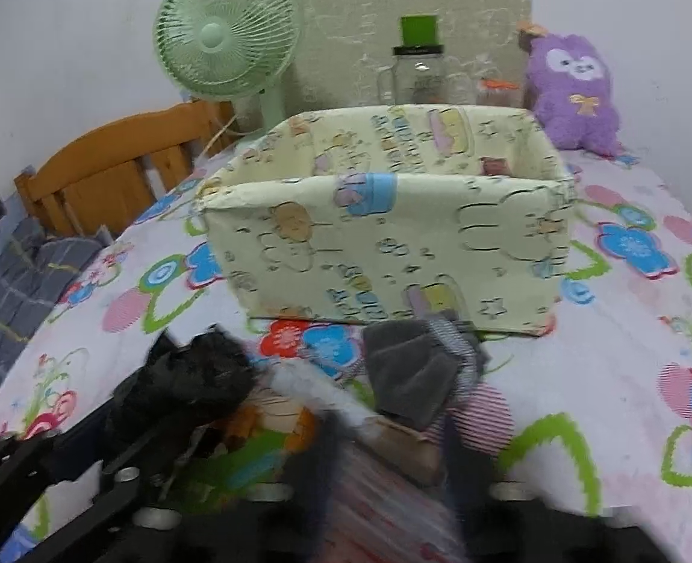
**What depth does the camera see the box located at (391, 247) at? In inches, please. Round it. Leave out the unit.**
7

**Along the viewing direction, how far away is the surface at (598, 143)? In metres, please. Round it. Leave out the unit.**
0.41

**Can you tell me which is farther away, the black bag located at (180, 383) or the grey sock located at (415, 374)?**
grey sock

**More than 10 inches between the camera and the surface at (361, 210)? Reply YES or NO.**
NO.

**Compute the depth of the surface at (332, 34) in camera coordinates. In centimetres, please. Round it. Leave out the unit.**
55

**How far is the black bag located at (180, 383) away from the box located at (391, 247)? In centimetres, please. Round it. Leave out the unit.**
11

